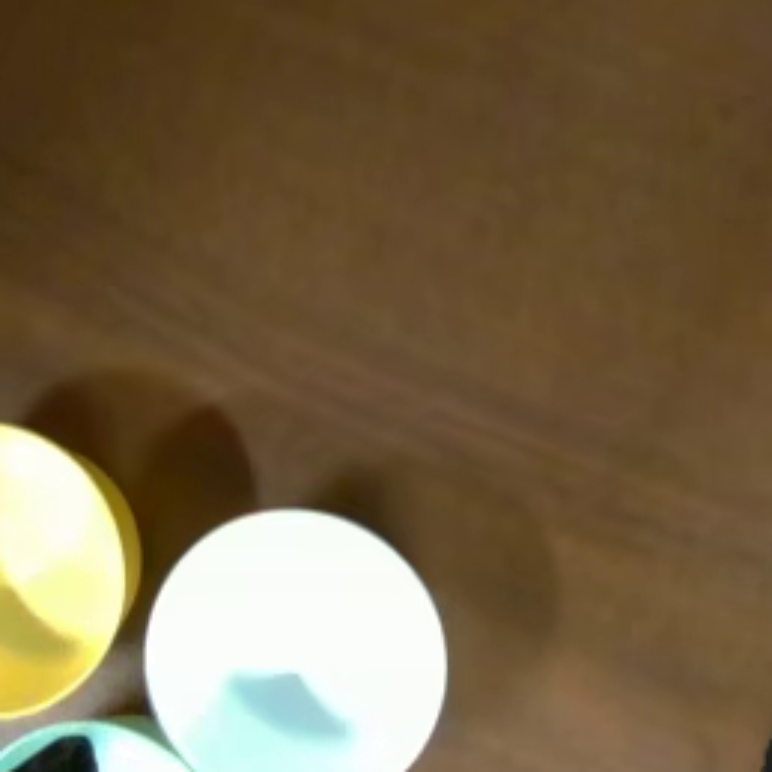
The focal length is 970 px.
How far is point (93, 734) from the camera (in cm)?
42.4
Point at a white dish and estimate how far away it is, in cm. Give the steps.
Location: (293, 651)
Edges: (187, 554), (404, 771)
Size in the image = √((404 - 187)² + (771 - 554)²) = 307 px
Physical size ≈ 12.1 cm
Depth = focal length × physical size / size in the image = 970 × 12.1 / 307 = 38.2 cm
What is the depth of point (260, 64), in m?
0.418
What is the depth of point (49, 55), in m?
0.428
